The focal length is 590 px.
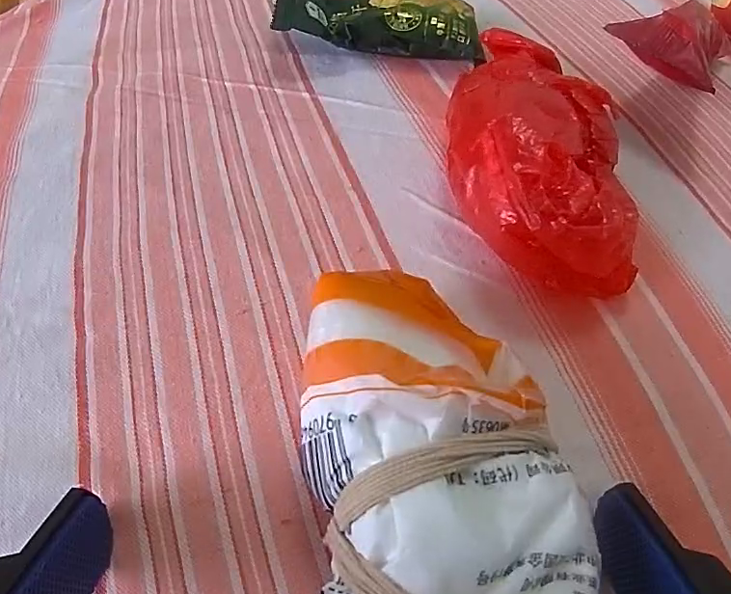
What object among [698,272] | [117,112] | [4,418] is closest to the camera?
[4,418]

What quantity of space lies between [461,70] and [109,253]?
0.479 feet

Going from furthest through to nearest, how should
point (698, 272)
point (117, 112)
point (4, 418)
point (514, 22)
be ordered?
point (514, 22), point (117, 112), point (698, 272), point (4, 418)

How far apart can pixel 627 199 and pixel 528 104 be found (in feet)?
0.115

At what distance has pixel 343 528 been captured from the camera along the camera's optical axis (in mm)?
82

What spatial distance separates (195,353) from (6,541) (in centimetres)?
6.2

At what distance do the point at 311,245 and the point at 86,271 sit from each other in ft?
0.206

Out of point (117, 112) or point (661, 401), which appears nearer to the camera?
point (661, 401)

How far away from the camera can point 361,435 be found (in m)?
0.086

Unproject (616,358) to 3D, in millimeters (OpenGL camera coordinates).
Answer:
(61, -14, -135)

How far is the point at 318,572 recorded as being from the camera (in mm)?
103

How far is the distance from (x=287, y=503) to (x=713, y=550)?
3.65 inches

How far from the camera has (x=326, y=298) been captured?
10.2cm

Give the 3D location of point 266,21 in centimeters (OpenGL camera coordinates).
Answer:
(-4.3, 12.4, -24.2)

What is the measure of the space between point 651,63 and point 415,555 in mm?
179

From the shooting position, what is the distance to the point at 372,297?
10.2 centimetres

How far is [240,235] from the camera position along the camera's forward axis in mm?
157

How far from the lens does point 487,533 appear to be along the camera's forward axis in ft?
0.256

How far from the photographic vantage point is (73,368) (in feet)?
0.426

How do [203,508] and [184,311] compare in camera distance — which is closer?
[203,508]

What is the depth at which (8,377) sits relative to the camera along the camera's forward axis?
0.127 metres

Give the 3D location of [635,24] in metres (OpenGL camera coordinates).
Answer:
(0.095, 0.098, -0.178)

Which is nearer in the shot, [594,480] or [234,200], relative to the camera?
[594,480]
